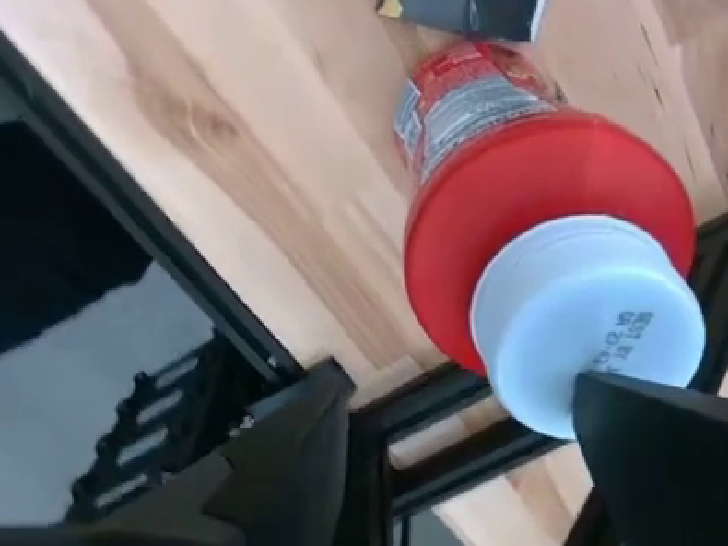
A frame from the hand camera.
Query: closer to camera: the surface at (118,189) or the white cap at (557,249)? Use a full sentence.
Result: Comparing the surface at (118,189) with the white cap at (557,249), the nearer to the camera is the white cap at (557,249).
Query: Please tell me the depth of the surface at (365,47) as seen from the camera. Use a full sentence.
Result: In this image, the depth of the surface at (365,47) is roughly 25.0 centimetres.
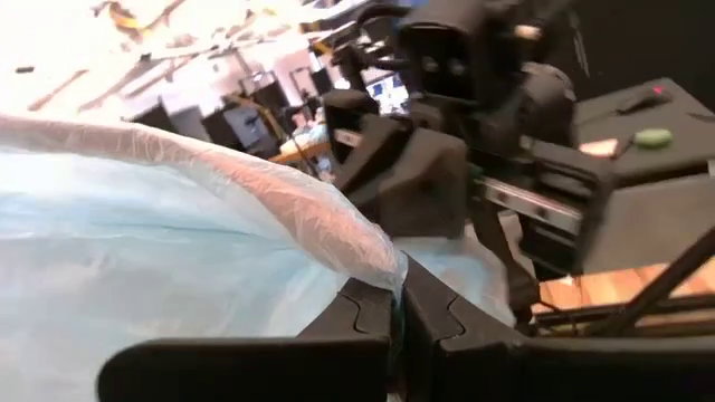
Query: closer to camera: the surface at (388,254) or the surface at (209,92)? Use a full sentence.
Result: Comparing the surface at (388,254) with the surface at (209,92), the nearer to the camera is the surface at (388,254).
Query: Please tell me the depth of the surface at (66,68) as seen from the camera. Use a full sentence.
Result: In this image, the depth of the surface at (66,68) is roughly 344.5 centimetres.
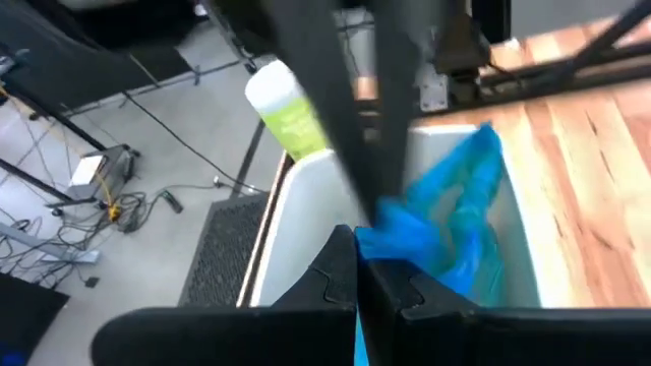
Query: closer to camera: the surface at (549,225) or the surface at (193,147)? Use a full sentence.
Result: Comparing the surface at (549,225) with the surface at (193,147), the nearer to the camera is the surface at (549,225).
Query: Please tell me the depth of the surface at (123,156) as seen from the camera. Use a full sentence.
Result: In this image, the depth of the surface at (123,156) is roughly 272.8 centimetres.
